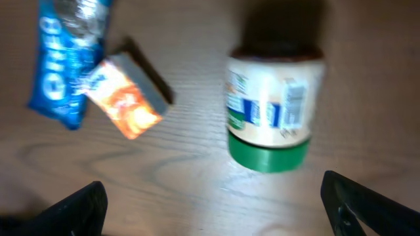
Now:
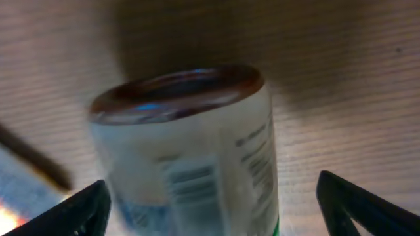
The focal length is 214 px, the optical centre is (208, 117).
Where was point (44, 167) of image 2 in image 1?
[161, 87]
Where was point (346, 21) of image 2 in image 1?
[380, 25]
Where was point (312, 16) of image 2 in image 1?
[356, 18]
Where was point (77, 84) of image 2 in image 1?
[194, 39]
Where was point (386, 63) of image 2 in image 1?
[403, 58]
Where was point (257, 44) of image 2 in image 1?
[313, 32]
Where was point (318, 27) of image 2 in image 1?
[358, 26]
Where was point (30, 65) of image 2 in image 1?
[170, 23]
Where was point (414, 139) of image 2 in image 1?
[412, 117]
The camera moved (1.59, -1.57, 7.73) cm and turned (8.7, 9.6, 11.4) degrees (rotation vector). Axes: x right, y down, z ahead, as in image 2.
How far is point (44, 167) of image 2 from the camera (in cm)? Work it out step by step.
Same point in image 1: (161, 87)
Lens distortion: small
Without the rotation = (161, 87) rotated by (-8.7, -9.6, -11.4) degrees = (120, 133)
Parallax in x = 120 - 44 = 76 px
Pixels from centre = 120 - 208 = -88 px
Depth = (focal length · move right - pixels from centre · move ahead) / parallax = (214 · 1.59 - (-88) · 7.73) / 76 = (340.26 - (-680.24)) / 76 = 1020.5 / 76 = 13.4 cm
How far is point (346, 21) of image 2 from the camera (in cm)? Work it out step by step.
Same point in image 1: (380, 25)
Lens distortion: small
Without the rotation = (380, 25) rotated by (-8.7, -9.6, -11.4) degrees = (306, 45)
Parallax in x = 306 - 346 = -40 px
Pixels from centre = 306 - 208 = 98 px
Depth = (focal length · move right - pixels from centre · move ahead) / parallax = (214 · 1.59 - 98 · 7.73) / (-40) = (340.26 - 757.54) / (-40) = -417.28 / (-40) = 10.4 cm
